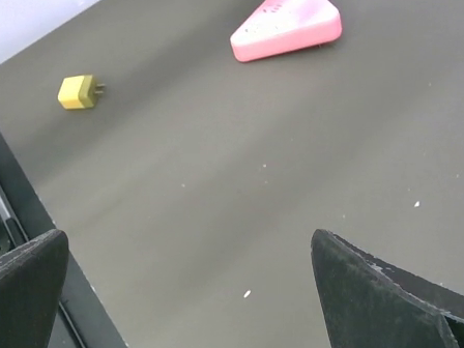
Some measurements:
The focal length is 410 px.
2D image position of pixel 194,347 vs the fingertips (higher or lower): lower
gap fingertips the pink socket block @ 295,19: 43 centimeters
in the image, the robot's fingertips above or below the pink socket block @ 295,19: below
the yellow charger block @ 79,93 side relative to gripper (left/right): left
